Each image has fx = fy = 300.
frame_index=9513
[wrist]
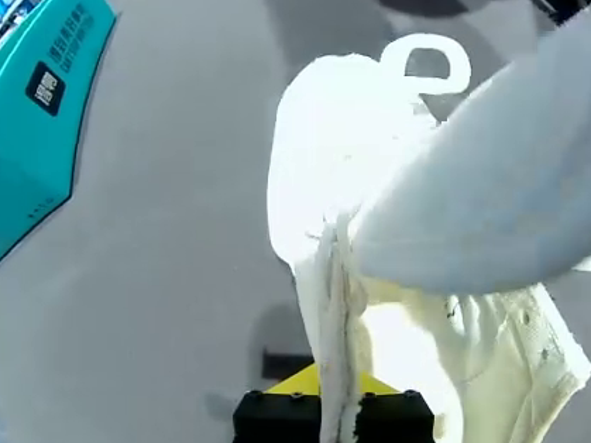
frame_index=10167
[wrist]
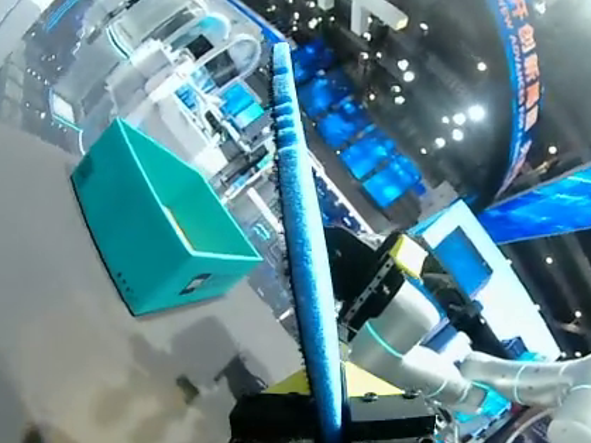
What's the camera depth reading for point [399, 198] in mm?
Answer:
The camera sees point [399, 198] at a depth of 6325 mm.
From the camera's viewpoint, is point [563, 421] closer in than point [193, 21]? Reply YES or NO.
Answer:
YES
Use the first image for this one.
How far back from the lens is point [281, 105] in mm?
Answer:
The z-distance from the camera to point [281, 105] is 217 mm.
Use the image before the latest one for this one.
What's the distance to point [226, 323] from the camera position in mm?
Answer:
The distance between the lens and point [226, 323] is 182 mm.
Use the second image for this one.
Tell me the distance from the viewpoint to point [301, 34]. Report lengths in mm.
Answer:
Looking through the camera, point [301, 34] is about 6873 mm away.
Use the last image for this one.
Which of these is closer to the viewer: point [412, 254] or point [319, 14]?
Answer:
Between point [412, 254] and point [319, 14], the one more in the foreground is point [412, 254].
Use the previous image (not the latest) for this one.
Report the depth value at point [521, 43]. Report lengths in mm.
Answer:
The range from the camera to point [521, 43] is 210 mm.
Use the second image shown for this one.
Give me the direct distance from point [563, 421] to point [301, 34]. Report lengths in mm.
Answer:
The straight-line distance between point [563, 421] and point [301, 34] is 8506 mm.
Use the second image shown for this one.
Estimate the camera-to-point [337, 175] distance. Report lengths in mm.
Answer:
Point [337, 175] has a depth from the camera of 6690 mm.
